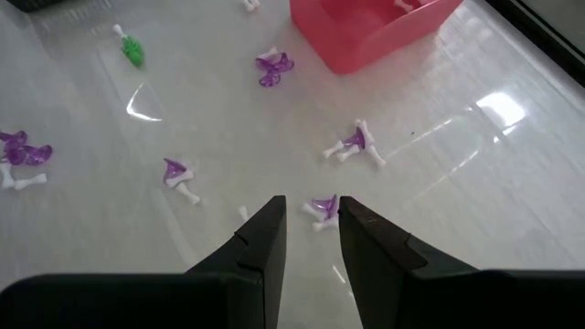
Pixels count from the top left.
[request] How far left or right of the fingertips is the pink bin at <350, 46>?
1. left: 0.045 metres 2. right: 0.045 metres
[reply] 2.
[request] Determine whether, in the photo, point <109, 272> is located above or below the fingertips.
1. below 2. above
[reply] 1.
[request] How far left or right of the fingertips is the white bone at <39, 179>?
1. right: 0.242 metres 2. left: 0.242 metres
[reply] 2.
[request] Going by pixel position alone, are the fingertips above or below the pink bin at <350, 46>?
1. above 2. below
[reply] 2.
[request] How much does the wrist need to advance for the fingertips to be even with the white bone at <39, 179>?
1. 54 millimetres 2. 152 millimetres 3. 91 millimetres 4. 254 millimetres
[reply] 2.
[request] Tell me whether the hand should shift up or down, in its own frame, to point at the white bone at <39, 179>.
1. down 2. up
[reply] 1.
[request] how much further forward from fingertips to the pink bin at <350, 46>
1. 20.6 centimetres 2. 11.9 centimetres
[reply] 1.
